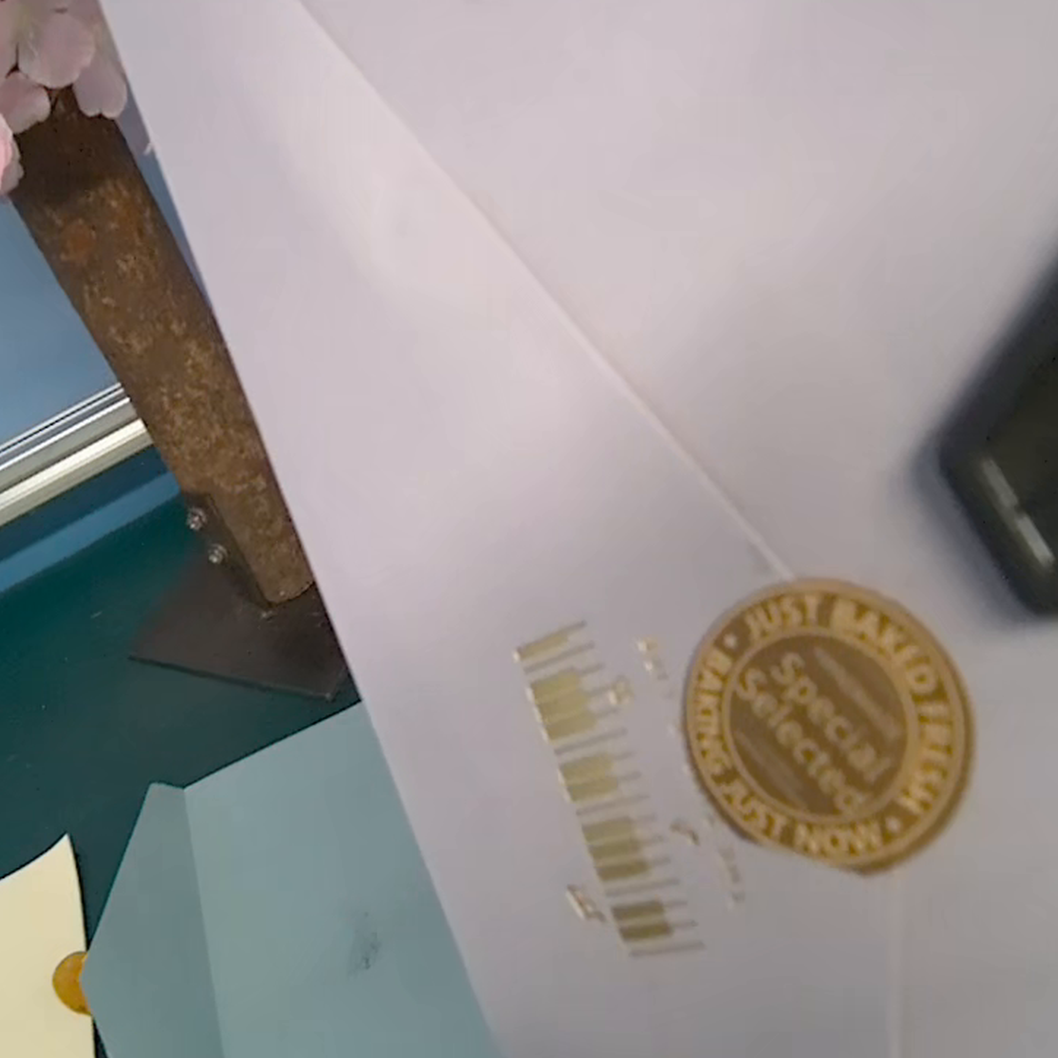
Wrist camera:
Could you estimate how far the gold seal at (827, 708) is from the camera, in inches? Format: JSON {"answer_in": 3.2}
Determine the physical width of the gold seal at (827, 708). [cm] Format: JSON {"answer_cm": 2.4}
